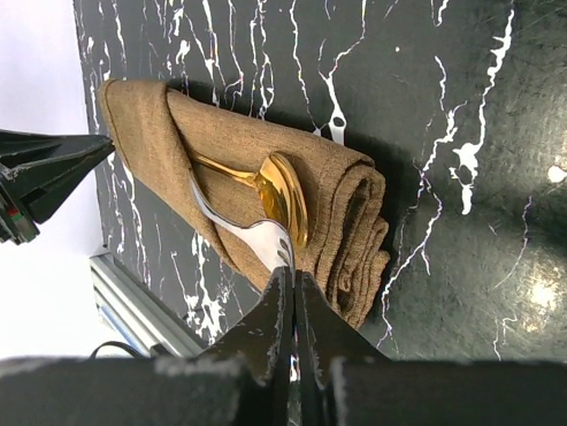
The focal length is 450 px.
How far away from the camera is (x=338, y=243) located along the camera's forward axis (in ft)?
0.60

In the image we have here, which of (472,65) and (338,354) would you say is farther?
(472,65)

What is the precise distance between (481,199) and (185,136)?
0.18 meters

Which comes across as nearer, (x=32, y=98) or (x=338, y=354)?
(x=338, y=354)

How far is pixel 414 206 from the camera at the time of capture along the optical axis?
184 mm

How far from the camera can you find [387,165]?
0.19 m

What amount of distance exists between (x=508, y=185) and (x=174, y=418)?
0.14m

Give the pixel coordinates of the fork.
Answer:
[263, 240]

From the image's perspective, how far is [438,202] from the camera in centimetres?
17.5

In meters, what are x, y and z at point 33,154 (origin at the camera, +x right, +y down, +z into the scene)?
(-0.178, -0.041, 0.328)

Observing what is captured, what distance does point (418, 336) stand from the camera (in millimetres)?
196

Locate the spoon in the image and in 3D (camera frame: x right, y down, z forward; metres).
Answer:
(275, 195), at (-0.003, -0.008, 0.203)

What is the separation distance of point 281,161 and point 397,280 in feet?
0.24

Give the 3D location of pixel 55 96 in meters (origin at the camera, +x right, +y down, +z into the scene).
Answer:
(-0.258, -0.132, 0.520)

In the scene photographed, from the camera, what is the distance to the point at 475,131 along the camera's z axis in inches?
6.21

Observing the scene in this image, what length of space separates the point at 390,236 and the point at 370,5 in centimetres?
9.7

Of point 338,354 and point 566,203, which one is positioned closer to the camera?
point 338,354

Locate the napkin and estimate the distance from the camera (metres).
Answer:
(221, 132), 0.251 metres

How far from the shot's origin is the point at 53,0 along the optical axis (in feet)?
1.61

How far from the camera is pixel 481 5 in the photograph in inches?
5.82
